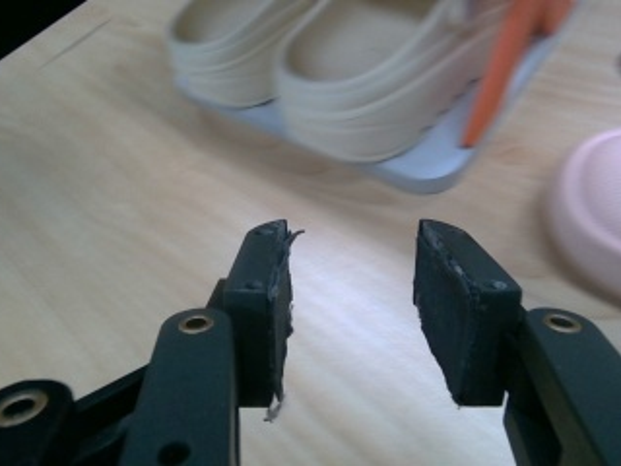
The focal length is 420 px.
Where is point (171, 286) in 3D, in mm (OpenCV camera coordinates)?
(-78, 30, 239)

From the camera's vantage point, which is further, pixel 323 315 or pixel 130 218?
pixel 130 218

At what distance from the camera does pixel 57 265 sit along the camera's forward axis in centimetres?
27.1

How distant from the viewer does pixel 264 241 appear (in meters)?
0.093

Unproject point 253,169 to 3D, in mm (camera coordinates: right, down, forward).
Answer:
(-37, -41, 275)

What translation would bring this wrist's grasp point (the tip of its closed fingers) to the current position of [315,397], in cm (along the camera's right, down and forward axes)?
(-0.9, 6.6, 7.5)

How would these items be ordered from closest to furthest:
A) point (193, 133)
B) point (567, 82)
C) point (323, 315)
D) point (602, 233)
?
point (602, 233)
point (323, 315)
point (567, 82)
point (193, 133)

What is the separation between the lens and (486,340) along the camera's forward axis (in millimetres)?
74

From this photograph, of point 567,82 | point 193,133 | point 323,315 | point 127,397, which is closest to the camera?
point 127,397

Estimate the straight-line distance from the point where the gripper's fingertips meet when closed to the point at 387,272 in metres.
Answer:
0.104

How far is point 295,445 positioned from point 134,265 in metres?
0.144

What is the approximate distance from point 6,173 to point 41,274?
125 mm

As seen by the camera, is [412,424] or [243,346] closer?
[243,346]

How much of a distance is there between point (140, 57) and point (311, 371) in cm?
33.9

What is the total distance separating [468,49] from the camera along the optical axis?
22.7 cm

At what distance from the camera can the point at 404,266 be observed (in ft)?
0.693

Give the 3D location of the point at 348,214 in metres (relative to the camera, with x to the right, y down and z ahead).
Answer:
(0.021, -0.010, 0.237)

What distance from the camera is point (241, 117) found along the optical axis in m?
0.299

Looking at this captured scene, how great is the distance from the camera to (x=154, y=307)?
23.4 centimetres

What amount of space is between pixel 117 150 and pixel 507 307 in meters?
0.317

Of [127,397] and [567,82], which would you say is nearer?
[127,397]

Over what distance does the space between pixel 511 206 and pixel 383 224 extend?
66mm

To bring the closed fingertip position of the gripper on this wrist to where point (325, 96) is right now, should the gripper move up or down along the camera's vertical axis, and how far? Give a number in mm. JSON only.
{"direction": "up", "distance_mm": 73}

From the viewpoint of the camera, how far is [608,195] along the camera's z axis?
172 mm

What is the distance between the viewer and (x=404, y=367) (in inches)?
7.27

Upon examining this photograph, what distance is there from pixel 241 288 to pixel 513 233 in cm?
17.4

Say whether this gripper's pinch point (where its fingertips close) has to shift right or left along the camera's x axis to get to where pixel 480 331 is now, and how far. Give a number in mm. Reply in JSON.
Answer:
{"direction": "right", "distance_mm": 19}
